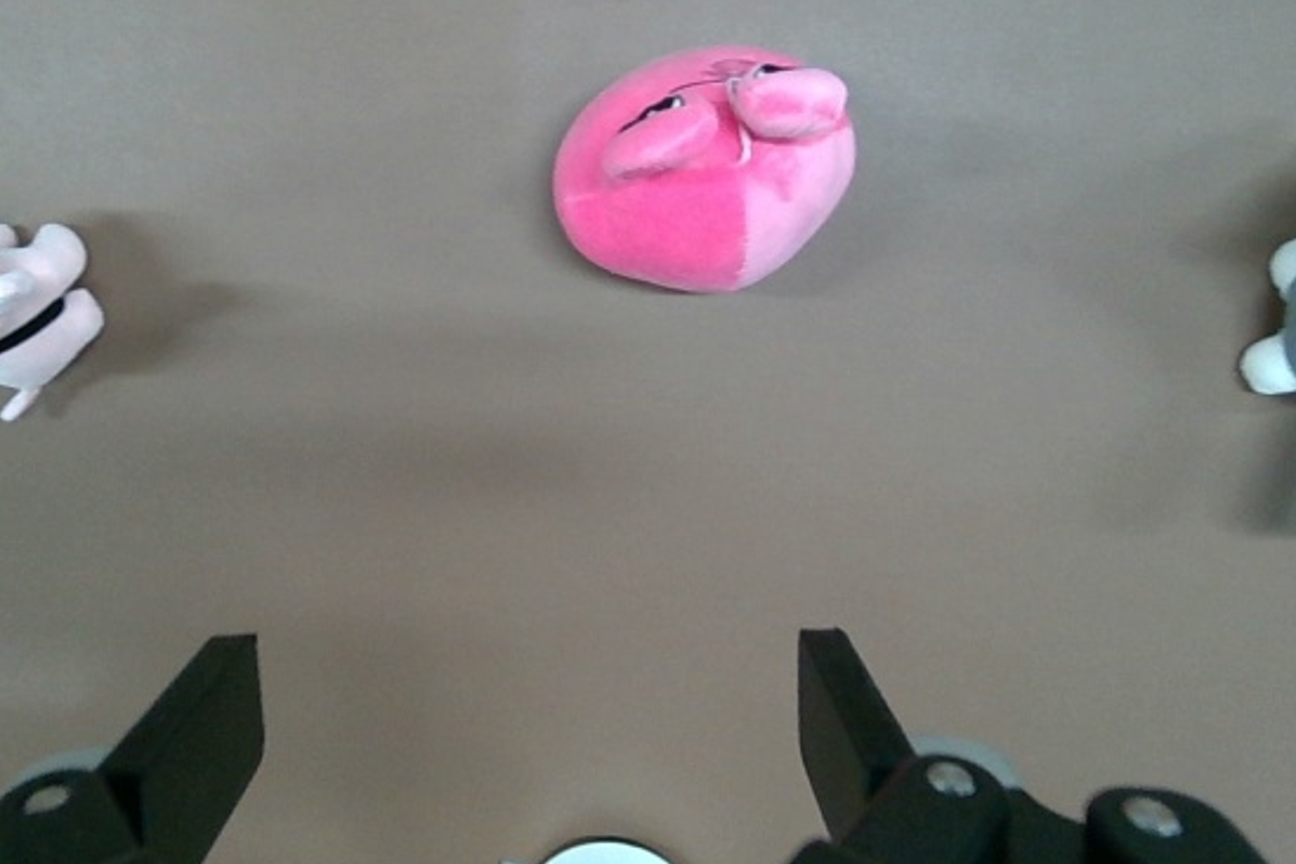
Query: Could you estimate how far the pink toy at x=704, y=168 is from the camera? Use a full sentence.
Result: The camera is separated from the pink toy at x=704, y=168 by 50.9 cm.
Query: Measure the width of the pink toy at x=704, y=168 from the image. Use a full sentence.
Result: For the pink toy at x=704, y=168, the width is 18.6 cm.
